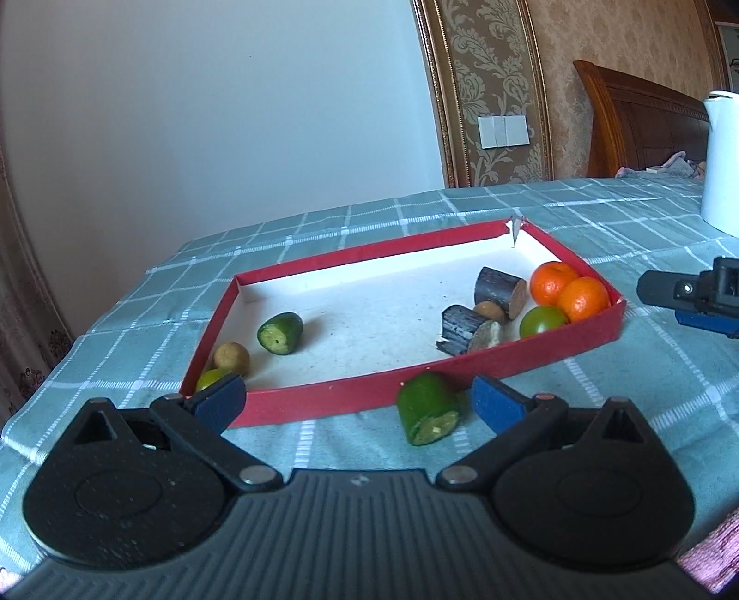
Input: Camera distance of point column 303, row 242 (m)? Just the number.
Output: 0.517
Input: Point column 377, row 207 — depth (m)? Just the number.
Output: 0.622
Input: Distance, point column 460, row 131 to point column 540, row 442 (m)? Just the number.
Output: 0.880
Input: how far away is point column 540, row 442 from the camera in this shot
Answer in m. Just the number.
Output: 0.073
Input: Next, the distance between point column 303, row 242 and point column 334, row 61. Answer in m. Just the number.
Output: 0.545
Input: Figure out whether point column 460, row 131 or point column 361, row 312 is nearer the camera.
Output: point column 361, row 312
Input: Report the depth value at point column 334, row 61. Answer in m. Just the number.
Output: 0.721
Input: Estimate depth: point column 82, row 184. Answer in m. Just the number.
Output: 0.678
